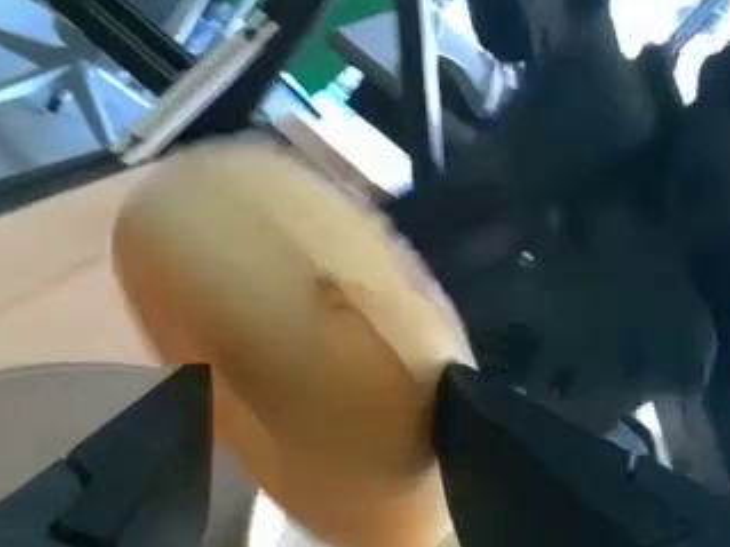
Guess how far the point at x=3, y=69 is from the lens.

1990 mm

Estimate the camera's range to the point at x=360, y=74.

843 mm

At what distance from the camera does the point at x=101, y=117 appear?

1964 mm

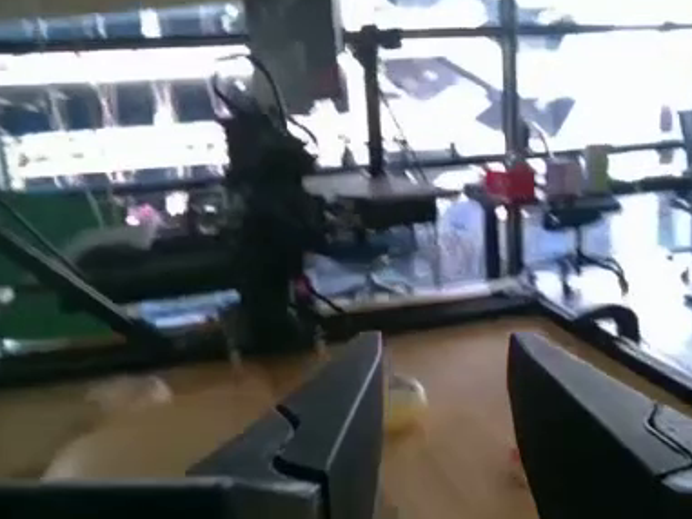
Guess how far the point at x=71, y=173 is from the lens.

3255 mm

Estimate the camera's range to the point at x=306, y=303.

778 mm

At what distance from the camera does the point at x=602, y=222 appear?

3601 mm

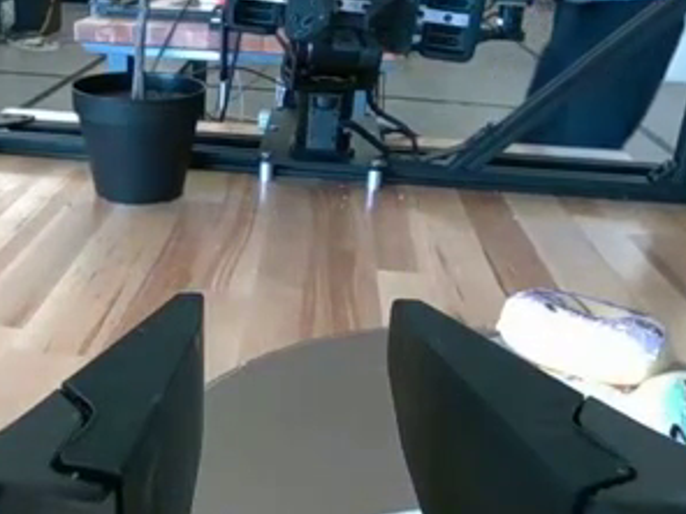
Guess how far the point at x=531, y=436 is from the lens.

72 mm

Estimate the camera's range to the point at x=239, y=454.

377 mm

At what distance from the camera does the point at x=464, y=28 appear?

566 mm

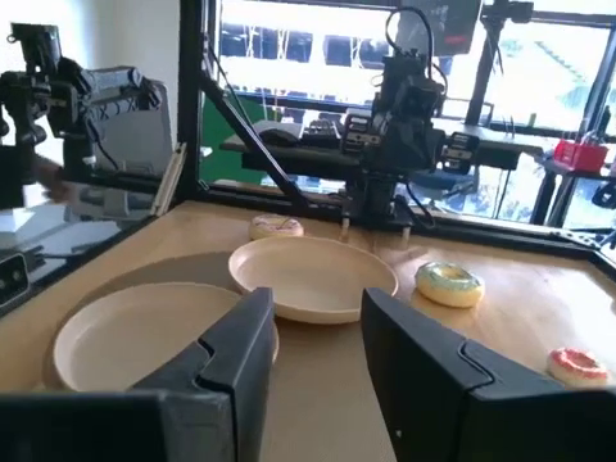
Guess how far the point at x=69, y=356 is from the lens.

323 mm

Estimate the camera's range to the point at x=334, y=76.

3204 mm

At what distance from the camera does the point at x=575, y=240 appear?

748 mm

